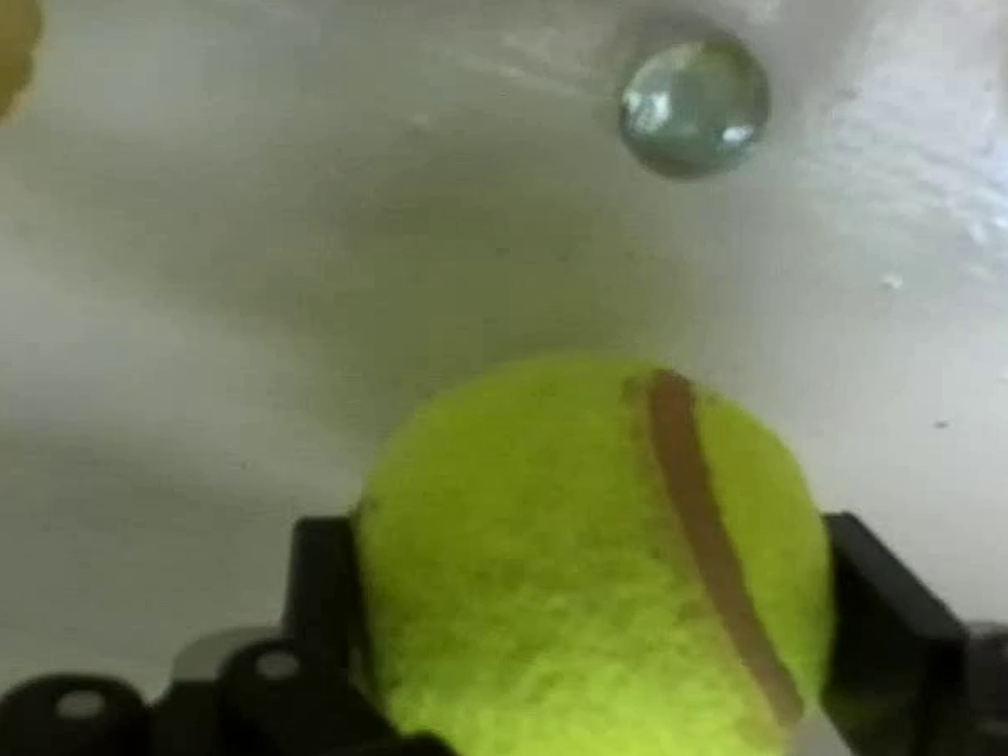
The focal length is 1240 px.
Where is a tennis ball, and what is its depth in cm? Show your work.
Location: (591, 539)
Edges: (369, 628), (830, 572)
Span in the image = √((830 − 369)² + (628 − 572)²) = 464 px
Physical span ≈ 5.3 cm
Depth = focal length × physical span / span in the image = 1240 × 5.3 / 464 = 14.2 cm
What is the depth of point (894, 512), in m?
0.213
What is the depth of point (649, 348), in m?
0.189
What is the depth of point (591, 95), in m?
0.160
